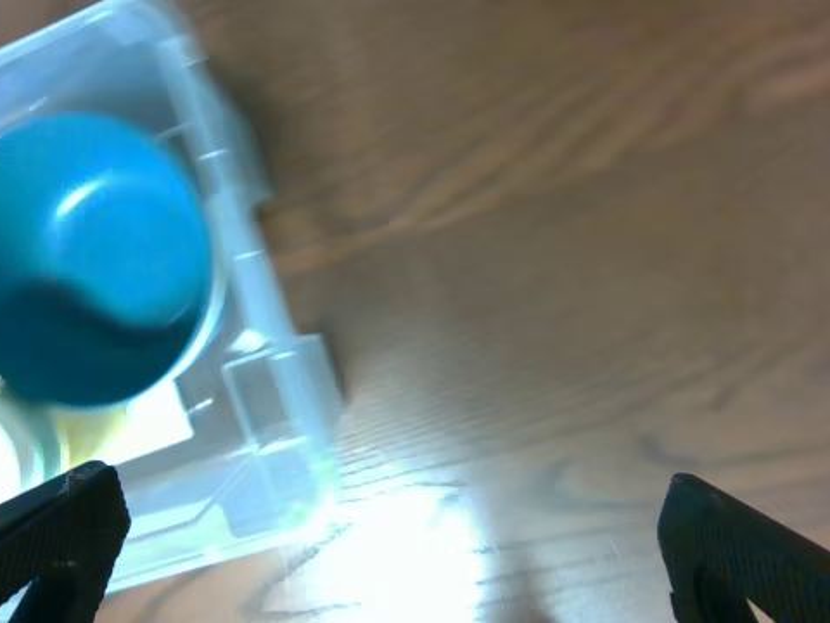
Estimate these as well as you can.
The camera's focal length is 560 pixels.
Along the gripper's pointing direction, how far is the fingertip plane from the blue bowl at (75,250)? 292 mm
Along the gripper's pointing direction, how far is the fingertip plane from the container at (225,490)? 250 mm
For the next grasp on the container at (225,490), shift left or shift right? left
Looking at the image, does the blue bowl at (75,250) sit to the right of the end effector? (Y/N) N
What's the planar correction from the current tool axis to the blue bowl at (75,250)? left 214 mm / down 51 mm
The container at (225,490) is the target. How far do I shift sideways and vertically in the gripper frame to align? left 119 mm / down 224 mm
